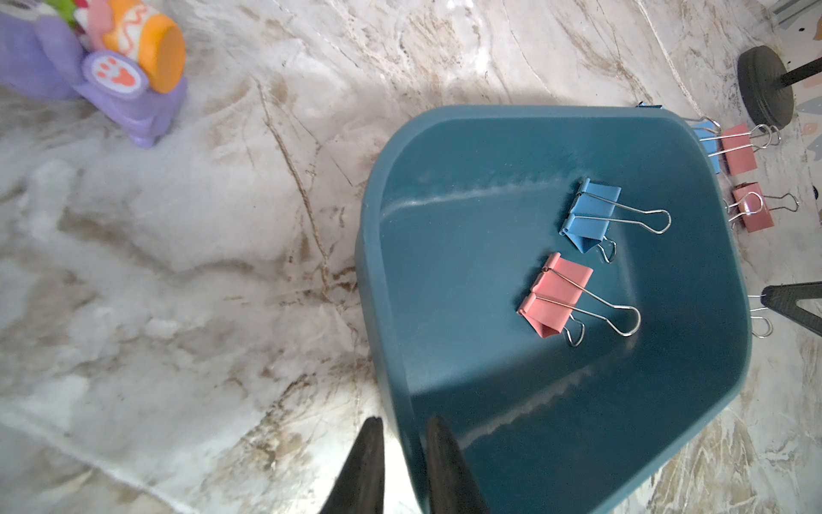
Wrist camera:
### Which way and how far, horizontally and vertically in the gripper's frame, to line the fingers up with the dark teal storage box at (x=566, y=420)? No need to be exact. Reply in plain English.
Move 0.09 m to the right and 0.06 m down.

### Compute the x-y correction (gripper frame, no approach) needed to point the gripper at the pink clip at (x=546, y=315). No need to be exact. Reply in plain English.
To center the pink clip at (x=546, y=315) on the tool axis, the gripper moves 0.09 m to the right and 0.02 m down.

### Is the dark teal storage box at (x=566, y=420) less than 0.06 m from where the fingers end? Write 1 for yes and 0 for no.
0

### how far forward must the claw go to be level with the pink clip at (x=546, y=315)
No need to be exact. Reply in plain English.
Around 0.09 m forward.

